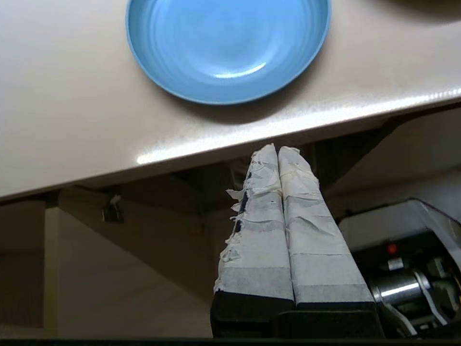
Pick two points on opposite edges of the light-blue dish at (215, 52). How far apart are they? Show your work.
Physical span ≈ 17.0 cm
Endpoints: (132, 52), (318, 52)
Span in the image = 318 − 132 = 186 px
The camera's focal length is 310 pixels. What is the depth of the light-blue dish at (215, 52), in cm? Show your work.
Distance = focal length × physical span / span in the image = 310 × 17.0 / 186 = 28.3 cm
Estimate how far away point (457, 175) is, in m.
1.05
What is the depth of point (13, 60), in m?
0.33
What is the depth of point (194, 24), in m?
0.31
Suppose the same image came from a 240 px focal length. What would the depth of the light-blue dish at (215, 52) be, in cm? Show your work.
Distance = focal length × physical span / span in the image = 240 × 17.0 / 186 = 21.9 cm
